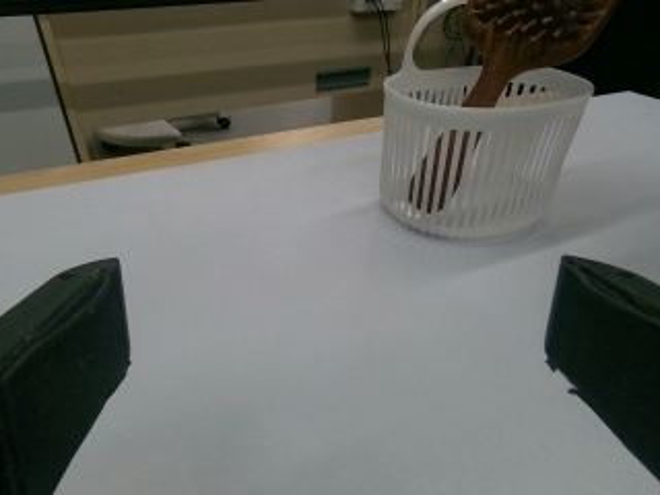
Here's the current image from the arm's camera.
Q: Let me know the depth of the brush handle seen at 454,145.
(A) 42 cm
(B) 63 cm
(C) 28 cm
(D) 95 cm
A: (C)
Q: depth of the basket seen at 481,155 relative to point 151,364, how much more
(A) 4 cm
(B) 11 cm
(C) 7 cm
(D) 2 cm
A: (C)
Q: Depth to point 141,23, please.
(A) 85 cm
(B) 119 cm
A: (B)
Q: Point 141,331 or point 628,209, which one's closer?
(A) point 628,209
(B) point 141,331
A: (B)
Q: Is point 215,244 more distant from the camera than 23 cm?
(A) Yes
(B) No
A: (A)
